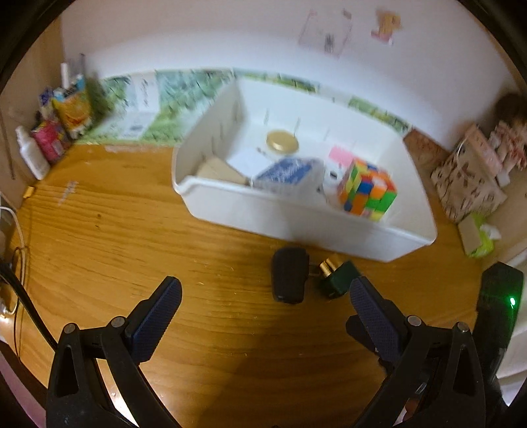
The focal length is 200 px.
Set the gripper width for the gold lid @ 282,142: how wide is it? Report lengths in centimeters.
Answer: approximately 5.5 cm
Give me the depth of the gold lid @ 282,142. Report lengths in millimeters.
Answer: approximately 312 mm
